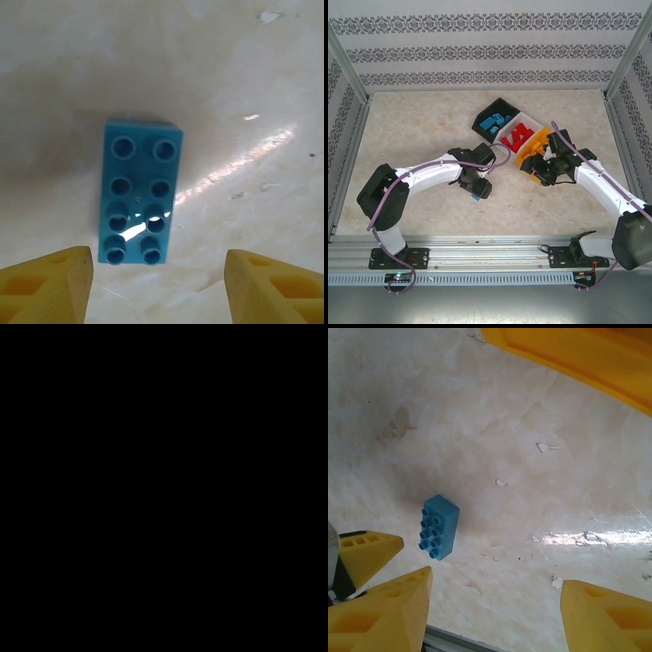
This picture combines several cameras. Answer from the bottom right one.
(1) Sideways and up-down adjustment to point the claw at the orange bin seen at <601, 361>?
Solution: 0.047 m to the right, then 0.074 m up
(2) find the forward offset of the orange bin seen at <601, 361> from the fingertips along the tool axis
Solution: ~0.060 m
